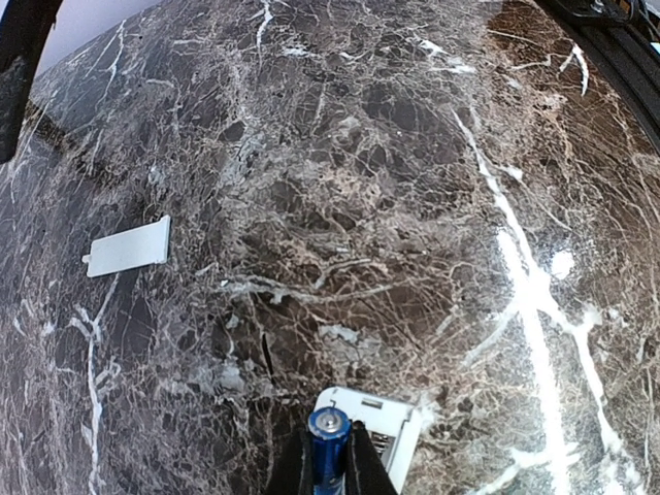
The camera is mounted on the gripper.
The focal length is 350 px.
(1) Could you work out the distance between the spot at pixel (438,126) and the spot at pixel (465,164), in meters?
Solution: 0.027
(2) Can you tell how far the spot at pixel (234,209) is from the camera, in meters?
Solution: 0.172
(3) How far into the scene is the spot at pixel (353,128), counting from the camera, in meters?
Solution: 0.176
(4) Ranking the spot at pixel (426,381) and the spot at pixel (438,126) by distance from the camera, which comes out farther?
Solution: spot at pixel (438,126)
